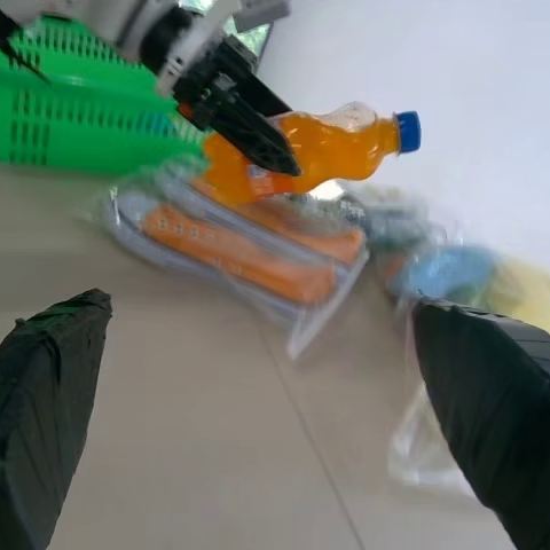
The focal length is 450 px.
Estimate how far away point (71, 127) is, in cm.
56.0
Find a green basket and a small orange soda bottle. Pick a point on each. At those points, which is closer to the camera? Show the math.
Green basket: pixel (100, 119), depth ≈ 56.3 cm
Small orange soda bottle: pixel (345, 143), depth ≈ 34.4 cm
Depths: 34.4 < 56.3
Closer: small orange soda bottle
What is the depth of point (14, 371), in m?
0.07
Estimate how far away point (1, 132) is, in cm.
53.8
